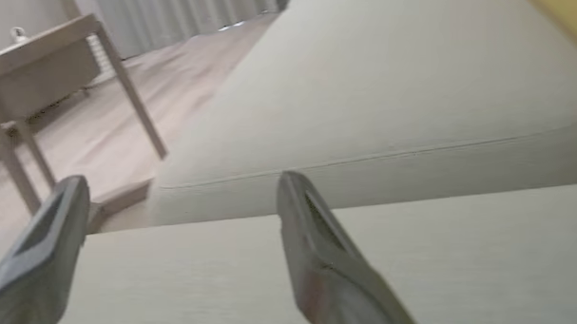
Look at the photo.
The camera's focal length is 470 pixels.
The camera depth at the surface at (95, 154) is 1923 mm.
The image puts the surface at (159, 196) at a depth of 623 mm.
The camera is separated from the surface at (130, 109) by 2445 mm.
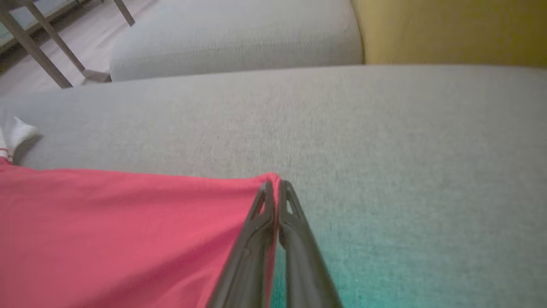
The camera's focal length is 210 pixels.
The camera depth at the surface at (385, 235) is 120 mm.
The image puts the red fabric at (128, 235) at a depth of 129 mm.
The camera is separated from the surface at (262, 128) by 183 mm.
